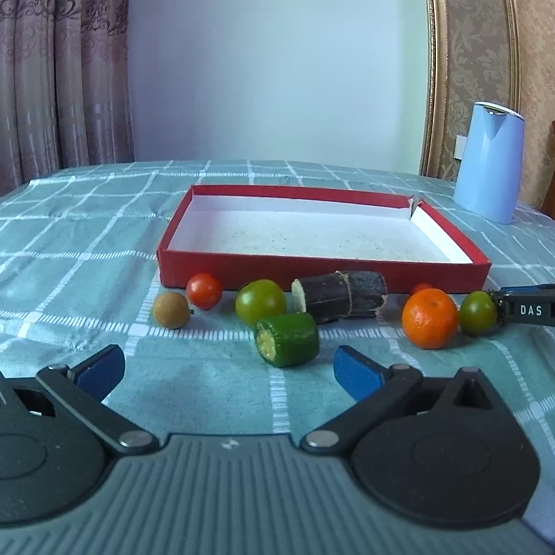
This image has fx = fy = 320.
If a sheet slid horizontally across the camera's lens and covered the light blue kettle at (491, 162) before the red tomato at (204, 290), which side did it come in from, left or right?
Right.
Which way should the light blue kettle at (491, 162) be pushed to move it toward the middle of the photo, left or right?
Left.
Starting a slow downward pan at the top of the picture, which would a viewer see before the other: the green tomato at (260, 302) or the light blue kettle at (491, 162)?
The light blue kettle.
Would a student be correct in claiming the camera is closer to the light blue kettle at (491, 162) than to the brown longan at (171, 310)?
No.
